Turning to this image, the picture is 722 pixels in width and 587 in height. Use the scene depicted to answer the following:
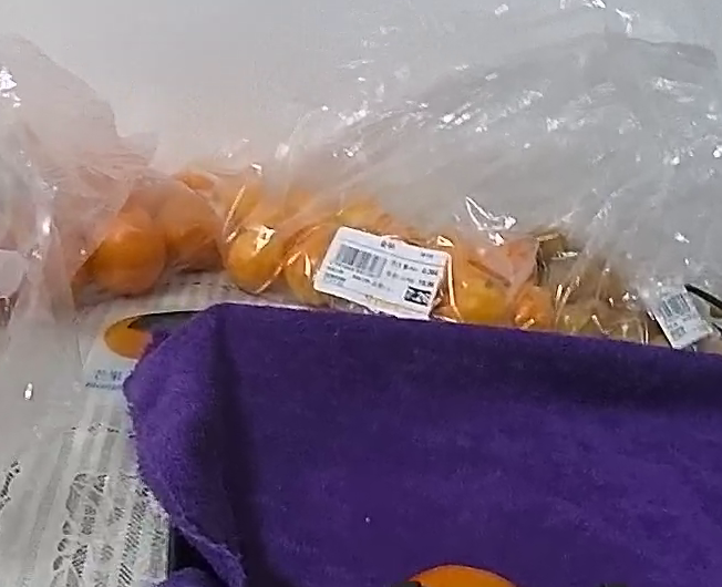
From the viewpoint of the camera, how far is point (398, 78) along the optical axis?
1.253 feet

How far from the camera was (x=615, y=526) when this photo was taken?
0.719 feet

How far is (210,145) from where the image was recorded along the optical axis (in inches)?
15.16

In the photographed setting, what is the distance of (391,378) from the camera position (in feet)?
0.83

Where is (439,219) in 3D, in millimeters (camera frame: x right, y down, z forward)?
(39, -38, 352)

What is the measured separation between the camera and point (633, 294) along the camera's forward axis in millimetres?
335

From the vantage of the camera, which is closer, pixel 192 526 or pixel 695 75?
pixel 192 526

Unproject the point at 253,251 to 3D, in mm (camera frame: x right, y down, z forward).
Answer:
(-53, -21, 333)

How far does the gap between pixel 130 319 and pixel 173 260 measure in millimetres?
49

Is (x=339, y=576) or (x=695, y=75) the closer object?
(x=339, y=576)

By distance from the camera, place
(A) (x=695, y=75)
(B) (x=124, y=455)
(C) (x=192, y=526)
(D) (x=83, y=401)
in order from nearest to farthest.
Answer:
1. (C) (x=192, y=526)
2. (B) (x=124, y=455)
3. (D) (x=83, y=401)
4. (A) (x=695, y=75)

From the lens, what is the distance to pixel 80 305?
0.30 meters

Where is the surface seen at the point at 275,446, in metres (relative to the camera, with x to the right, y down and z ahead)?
(-0.030, 0.050, 0.225)

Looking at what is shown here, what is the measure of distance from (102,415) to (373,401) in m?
0.10

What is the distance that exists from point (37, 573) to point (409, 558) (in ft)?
0.38

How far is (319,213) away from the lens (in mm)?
349

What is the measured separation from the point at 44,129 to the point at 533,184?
0.851 feet

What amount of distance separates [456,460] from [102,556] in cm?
12.9

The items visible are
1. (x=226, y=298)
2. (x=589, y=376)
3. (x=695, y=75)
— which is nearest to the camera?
(x=589, y=376)

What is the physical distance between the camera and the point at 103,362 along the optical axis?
0.27 m

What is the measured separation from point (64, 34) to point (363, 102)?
0.19 meters

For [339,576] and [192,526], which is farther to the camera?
[339,576]

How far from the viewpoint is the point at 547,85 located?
1.257ft
